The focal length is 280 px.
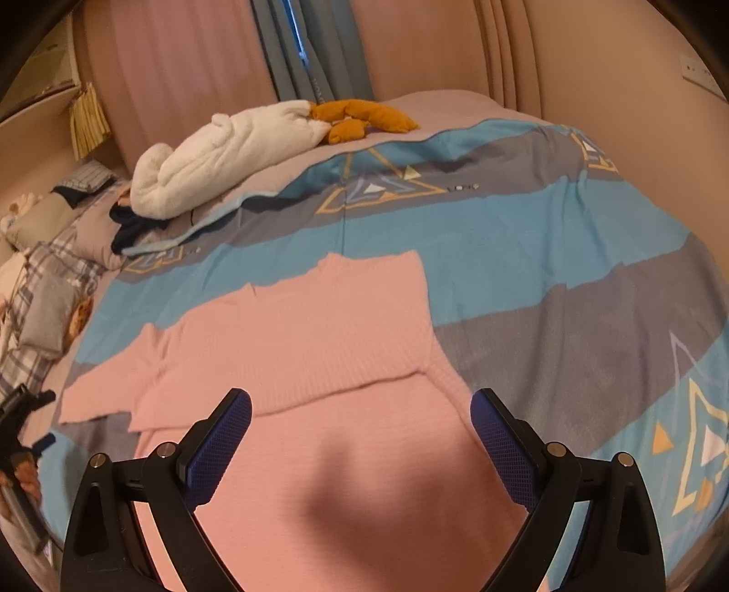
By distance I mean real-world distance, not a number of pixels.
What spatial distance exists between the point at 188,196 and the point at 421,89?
1.088m

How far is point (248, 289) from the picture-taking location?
1.221 feet

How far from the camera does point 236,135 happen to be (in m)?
0.507

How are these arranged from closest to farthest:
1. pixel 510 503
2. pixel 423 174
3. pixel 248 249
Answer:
pixel 510 503
pixel 248 249
pixel 423 174

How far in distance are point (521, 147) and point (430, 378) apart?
529 millimetres

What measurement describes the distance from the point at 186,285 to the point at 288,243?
0.198 metres

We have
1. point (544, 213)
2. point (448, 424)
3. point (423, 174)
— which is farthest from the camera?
point (423, 174)

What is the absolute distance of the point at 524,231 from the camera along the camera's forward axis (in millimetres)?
331

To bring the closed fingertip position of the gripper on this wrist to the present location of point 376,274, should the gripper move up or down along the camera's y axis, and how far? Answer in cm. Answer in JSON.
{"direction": "up", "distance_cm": 8.1}

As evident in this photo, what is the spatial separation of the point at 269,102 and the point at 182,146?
2.383ft

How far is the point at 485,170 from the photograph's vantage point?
471 mm

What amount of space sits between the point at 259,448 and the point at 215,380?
106mm

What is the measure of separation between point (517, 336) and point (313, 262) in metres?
0.279

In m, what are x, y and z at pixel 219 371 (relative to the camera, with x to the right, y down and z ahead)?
(-0.161, 0.066, 0.280)

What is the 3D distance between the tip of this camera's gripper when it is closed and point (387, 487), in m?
0.098

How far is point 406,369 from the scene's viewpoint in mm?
234

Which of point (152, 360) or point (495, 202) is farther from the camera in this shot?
point (495, 202)

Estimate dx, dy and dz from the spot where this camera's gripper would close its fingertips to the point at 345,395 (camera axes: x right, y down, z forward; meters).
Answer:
(-0.017, 0.034, 0.104)

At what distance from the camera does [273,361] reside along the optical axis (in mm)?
275

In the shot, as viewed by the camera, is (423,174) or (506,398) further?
(423,174)

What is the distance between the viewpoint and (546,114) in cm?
95.2

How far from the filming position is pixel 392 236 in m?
0.387

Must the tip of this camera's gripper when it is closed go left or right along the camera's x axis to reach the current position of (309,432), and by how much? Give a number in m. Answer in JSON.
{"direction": "left", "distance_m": 0.047}

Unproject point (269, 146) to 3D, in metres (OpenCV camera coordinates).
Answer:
(-0.224, -0.396, 0.559)

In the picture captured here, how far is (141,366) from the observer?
0.305m

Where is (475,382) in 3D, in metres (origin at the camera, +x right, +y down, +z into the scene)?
(0.091, 0.057, 0.213)
